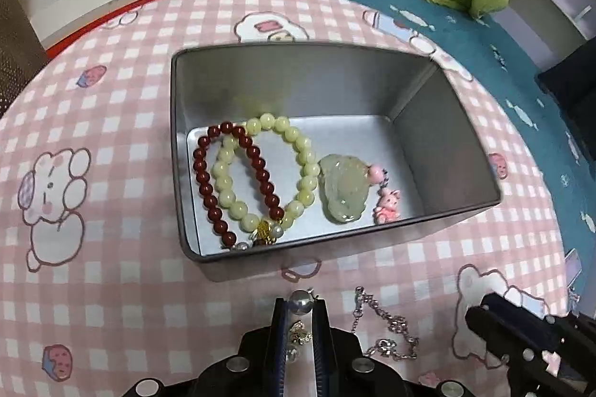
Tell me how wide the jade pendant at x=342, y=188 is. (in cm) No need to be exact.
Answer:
About 3 cm.
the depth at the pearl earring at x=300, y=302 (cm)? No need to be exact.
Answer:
About 13 cm.
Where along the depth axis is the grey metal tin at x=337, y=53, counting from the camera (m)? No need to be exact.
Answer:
About 0.13 m.
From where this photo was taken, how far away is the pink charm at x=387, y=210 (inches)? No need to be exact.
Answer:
About 7 in.
